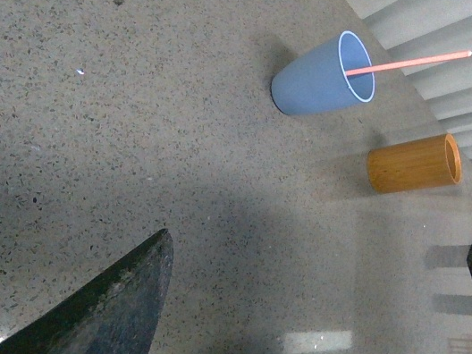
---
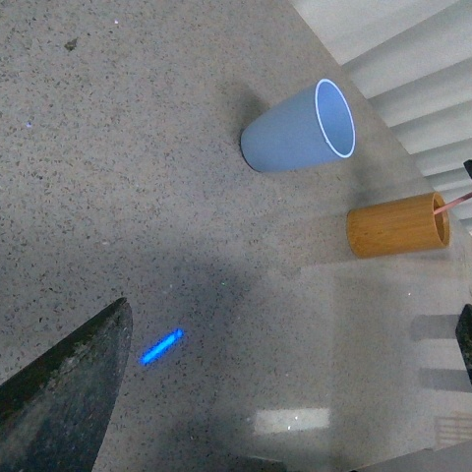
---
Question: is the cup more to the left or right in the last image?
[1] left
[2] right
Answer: 2

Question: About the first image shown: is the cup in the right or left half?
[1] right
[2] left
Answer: 1

